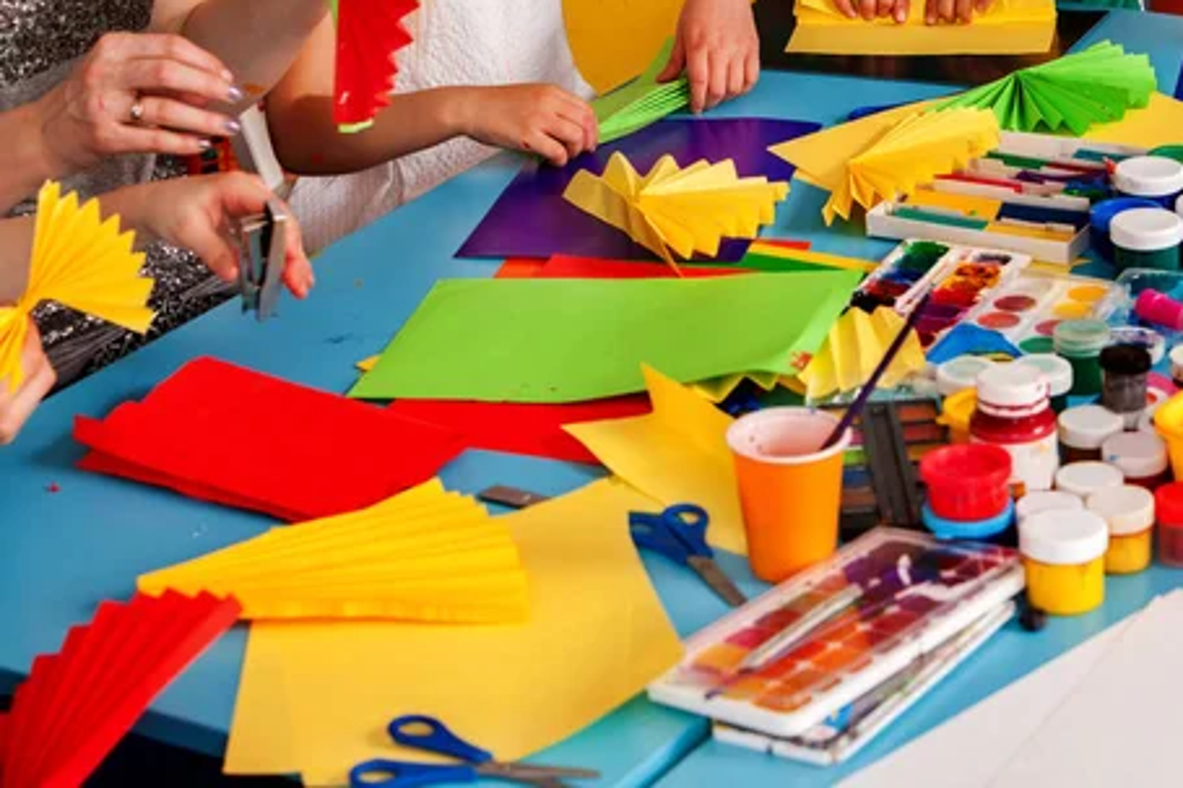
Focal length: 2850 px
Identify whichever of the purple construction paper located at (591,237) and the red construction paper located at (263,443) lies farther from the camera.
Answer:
Looks like the purple construction paper.
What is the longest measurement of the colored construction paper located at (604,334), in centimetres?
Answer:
I'd put the colored construction paper located at (604,334) at 30.9 cm.
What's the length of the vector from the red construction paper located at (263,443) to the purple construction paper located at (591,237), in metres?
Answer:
Estimated: 0.361 m.
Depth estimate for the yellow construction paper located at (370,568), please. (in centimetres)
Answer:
Close to 151.8 cm.
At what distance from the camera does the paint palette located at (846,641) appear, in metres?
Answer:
Estimated at 1.437 m.
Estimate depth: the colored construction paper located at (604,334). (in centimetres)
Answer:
About 178.9 cm from the camera.
